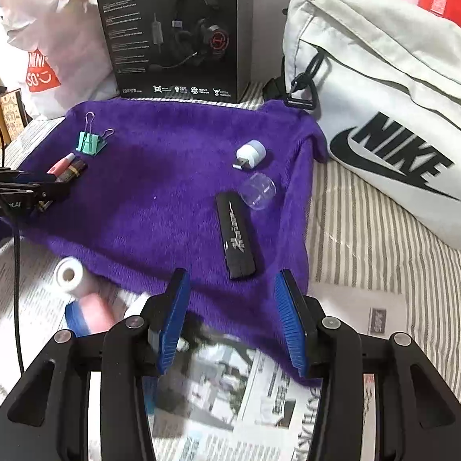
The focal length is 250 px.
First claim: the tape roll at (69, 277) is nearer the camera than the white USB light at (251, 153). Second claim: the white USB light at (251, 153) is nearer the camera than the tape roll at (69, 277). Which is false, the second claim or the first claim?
the second claim
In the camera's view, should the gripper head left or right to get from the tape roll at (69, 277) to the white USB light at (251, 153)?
right
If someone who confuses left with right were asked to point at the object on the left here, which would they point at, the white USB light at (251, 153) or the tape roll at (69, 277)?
the white USB light
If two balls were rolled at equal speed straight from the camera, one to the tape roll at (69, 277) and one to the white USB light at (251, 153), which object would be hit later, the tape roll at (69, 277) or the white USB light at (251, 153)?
the white USB light
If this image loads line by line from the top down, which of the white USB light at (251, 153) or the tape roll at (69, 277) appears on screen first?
the white USB light
